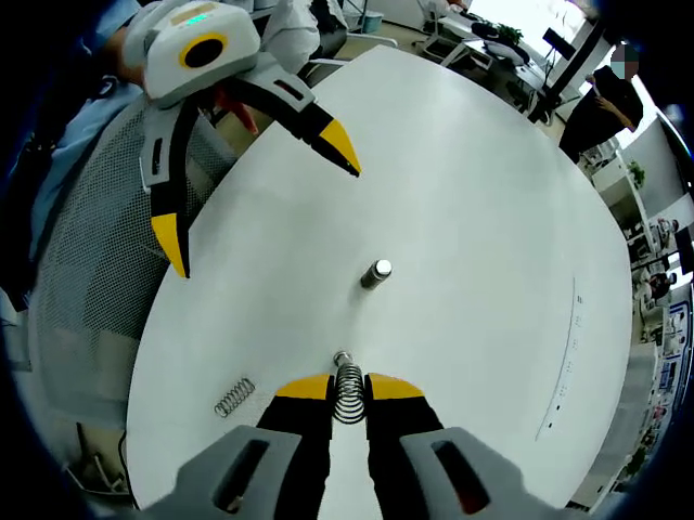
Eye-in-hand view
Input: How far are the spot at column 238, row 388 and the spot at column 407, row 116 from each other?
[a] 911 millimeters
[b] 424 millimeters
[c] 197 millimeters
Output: b
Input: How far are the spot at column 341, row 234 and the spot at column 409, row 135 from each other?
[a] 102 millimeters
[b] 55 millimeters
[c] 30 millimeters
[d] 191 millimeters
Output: d
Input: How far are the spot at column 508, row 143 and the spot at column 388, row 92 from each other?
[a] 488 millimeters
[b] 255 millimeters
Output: b
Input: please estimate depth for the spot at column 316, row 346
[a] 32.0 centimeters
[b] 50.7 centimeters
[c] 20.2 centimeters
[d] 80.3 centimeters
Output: c
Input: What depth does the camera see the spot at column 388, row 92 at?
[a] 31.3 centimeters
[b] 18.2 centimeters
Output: a
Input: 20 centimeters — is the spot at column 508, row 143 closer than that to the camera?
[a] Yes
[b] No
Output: b
